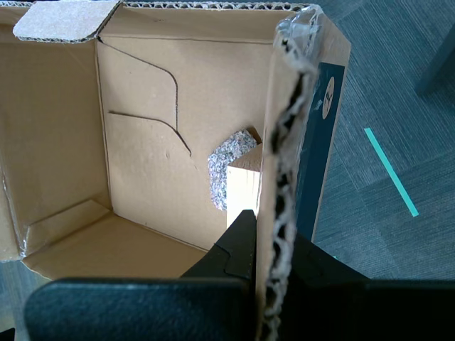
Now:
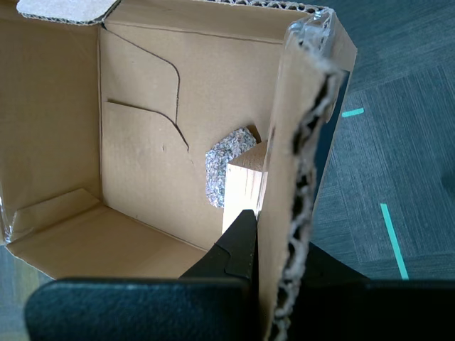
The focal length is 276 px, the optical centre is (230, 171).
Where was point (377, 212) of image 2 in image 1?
[363, 138]
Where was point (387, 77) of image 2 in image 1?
[345, 11]
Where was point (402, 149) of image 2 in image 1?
[372, 73]
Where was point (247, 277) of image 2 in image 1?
on the gripper
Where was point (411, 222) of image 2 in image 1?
[397, 139]
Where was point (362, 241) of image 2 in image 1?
[356, 170]
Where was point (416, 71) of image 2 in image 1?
out of view
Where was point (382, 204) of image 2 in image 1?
[366, 130]
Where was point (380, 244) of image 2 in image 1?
[373, 167]
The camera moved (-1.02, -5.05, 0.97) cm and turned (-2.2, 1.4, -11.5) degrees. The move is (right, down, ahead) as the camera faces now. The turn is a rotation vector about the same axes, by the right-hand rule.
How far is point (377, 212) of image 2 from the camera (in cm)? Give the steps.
Match in image 1: (363, 138)
Lens distortion: small
With the camera's turn undone = (363, 138) rotated by (2.2, -1.4, 11.5) degrees = (360, 154)
Shift in y = 154 - 212 = -58 px
Pixels from centre = 154 - 171 = -17 px
Depth = (focal length * move down - pixels from centre * move ahead) / shift = (276 * (-5.05) - (-17) * 0.97) / (-58) = (-1393.8 - (-16.49)) / (-58) = -1377.31 / (-58) = 23.7 cm
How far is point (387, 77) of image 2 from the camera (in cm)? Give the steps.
Match in image 1: (345, 11)
Lens distortion: small
With the camera's turn undone = (345, 11) rotated by (2.2, -1.4, 11.5) degrees = (370, 25)
Shift in y = 25 - 77 = -52 px
Pixels from centre = 25 - 171 = -146 px
Depth = (focal length * move down - pixels from centre * move ahead) / shift = (276 * (-5.05) - (-146) * 0.97) / (-52) = (-1393.8 - (-141.62)) / (-52) = -1252.18 / (-52) = 24.1 cm
